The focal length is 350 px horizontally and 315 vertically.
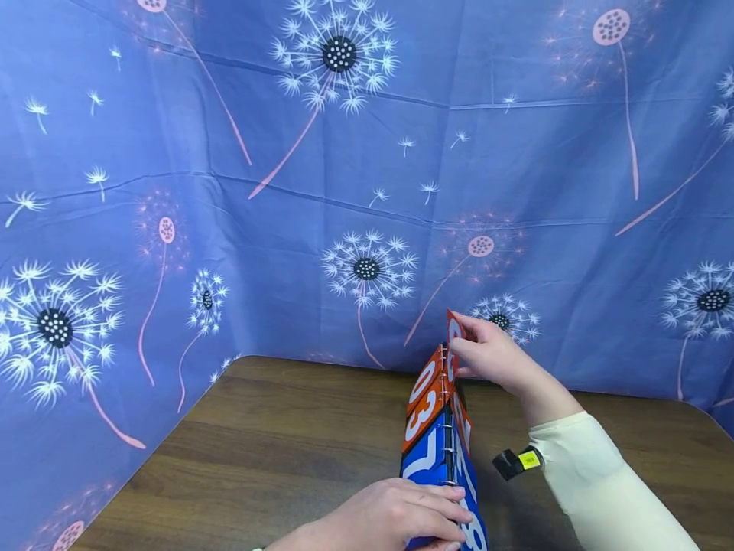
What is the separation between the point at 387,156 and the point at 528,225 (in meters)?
0.27

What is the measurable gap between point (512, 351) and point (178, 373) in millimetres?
558

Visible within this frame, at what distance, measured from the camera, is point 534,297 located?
640mm

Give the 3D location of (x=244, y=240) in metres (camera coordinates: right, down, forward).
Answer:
(-0.233, -0.075, 0.690)

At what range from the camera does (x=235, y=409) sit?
27.33 inches

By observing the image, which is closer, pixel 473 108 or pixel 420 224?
pixel 473 108

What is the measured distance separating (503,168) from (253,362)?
70.3cm

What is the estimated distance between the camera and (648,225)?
1.867 ft

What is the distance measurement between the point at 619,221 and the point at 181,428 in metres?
0.85

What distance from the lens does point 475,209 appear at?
1.883 ft

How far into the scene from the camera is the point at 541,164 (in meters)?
0.54

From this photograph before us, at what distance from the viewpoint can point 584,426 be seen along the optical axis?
1.180 ft

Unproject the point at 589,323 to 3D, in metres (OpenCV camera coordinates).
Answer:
(0.424, 0.101, 0.657)

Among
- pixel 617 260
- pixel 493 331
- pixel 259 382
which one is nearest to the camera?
pixel 493 331

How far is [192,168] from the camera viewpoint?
62.5 centimetres

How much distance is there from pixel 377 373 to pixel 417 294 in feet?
0.86

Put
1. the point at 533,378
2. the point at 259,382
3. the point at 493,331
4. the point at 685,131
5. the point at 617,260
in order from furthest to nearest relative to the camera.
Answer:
1. the point at 259,382
2. the point at 617,260
3. the point at 685,131
4. the point at 493,331
5. the point at 533,378

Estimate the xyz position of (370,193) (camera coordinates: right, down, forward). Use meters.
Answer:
(0.007, -0.155, 0.604)

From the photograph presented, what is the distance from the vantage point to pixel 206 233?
67.0cm

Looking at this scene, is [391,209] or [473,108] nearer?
[473,108]

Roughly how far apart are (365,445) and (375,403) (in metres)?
0.11

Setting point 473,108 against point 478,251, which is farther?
point 478,251

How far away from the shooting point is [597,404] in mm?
708
